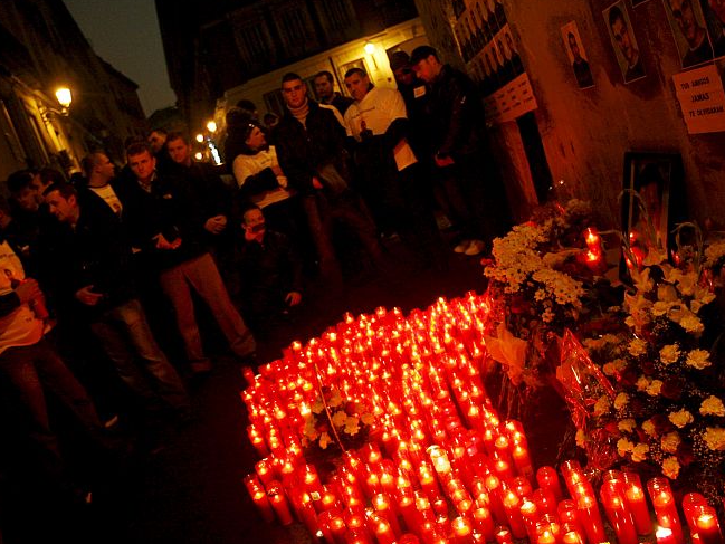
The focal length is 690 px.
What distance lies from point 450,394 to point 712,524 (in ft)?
7.44

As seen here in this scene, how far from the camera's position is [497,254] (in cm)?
403

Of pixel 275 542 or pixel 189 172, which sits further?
pixel 189 172

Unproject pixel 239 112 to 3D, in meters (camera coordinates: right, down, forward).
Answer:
(-1.51, -1.97, 8.52)

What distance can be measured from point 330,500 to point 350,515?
222mm

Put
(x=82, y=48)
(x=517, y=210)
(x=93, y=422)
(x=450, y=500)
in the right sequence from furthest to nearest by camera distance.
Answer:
(x=82, y=48) > (x=517, y=210) > (x=93, y=422) > (x=450, y=500)

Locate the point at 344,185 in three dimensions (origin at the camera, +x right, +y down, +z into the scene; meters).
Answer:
(-0.19, -0.92, 7.41)

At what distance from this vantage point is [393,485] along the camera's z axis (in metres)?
3.51

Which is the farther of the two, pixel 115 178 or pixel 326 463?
pixel 115 178

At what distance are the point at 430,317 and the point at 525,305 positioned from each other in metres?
1.59

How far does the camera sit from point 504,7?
5.40m

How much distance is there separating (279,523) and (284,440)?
753mm

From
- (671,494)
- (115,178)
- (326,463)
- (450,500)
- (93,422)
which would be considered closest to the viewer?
(671,494)

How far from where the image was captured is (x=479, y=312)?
5.16 metres

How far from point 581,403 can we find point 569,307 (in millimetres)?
620

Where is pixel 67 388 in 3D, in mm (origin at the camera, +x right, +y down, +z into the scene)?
(-2146, 846, 4995)

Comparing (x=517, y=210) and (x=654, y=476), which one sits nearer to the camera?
(x=654, y=476)

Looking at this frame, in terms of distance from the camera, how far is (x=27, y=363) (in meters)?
4.67

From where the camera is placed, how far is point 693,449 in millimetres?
2799

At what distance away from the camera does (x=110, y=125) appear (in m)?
36.6

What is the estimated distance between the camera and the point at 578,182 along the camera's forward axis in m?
5.16

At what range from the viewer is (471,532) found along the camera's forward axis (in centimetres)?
299

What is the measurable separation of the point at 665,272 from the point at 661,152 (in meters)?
1.01
